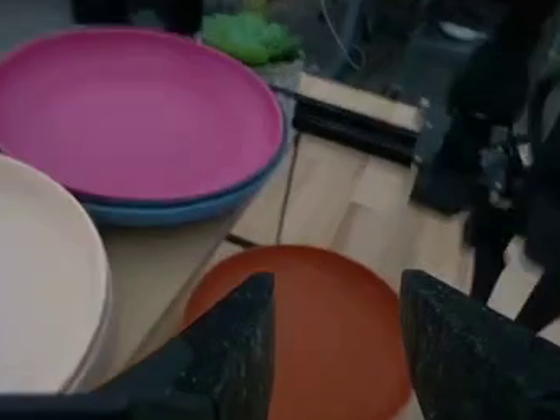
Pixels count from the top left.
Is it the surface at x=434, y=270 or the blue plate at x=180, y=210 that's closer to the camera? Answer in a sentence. The nearer one is the blue plate at x=180, y=210.
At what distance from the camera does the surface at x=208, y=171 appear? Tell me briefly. About 13.2 in.
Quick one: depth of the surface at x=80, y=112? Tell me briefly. Looks like 14.2 in.
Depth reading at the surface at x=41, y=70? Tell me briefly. 14.5 in.
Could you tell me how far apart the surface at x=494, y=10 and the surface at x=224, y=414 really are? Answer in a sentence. That's roughly 133.3 in.
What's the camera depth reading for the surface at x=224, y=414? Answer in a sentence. The surface at x=224, y=414 sits about 2.4 in away.
